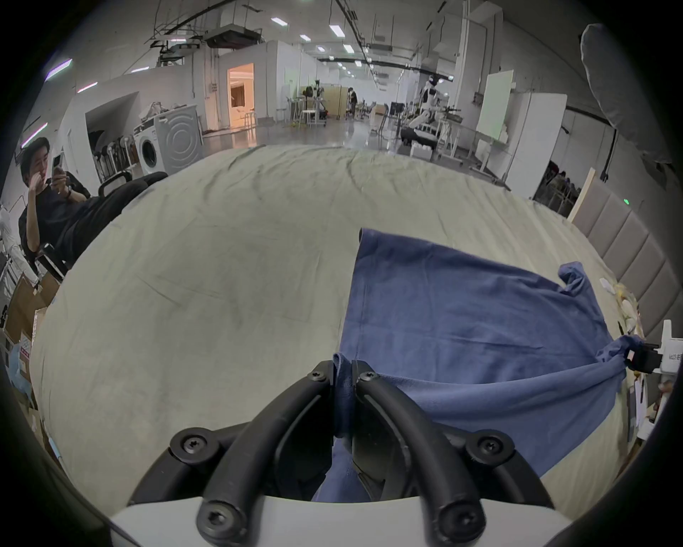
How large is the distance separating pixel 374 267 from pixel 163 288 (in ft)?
0.912

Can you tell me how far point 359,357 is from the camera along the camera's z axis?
6.68 inches

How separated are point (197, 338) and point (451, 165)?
3.738 metres

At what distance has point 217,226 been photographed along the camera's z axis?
0.965ft

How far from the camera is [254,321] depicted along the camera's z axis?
0.188 m

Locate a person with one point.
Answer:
(47, 199)

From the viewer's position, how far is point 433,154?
2.932m

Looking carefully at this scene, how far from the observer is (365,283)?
22.5 cm

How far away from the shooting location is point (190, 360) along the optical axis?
0.150 m

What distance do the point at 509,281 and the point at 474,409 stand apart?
0.733ft

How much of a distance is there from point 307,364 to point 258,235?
0.201 m

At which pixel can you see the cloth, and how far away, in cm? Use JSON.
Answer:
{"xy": [462, 314], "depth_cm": 19.7}

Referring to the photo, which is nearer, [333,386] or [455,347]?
[333,386]

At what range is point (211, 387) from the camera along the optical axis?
137 mm

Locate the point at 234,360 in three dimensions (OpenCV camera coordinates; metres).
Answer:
(-0.098, 0.079, 0.158)

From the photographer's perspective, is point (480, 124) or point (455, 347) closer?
point (455, 347)

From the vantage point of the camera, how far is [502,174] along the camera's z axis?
242.0 centimetres

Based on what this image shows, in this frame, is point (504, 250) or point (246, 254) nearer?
point (246, 254)

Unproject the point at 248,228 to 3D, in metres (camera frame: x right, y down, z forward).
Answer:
(-0.146, -0.073, 0.293)
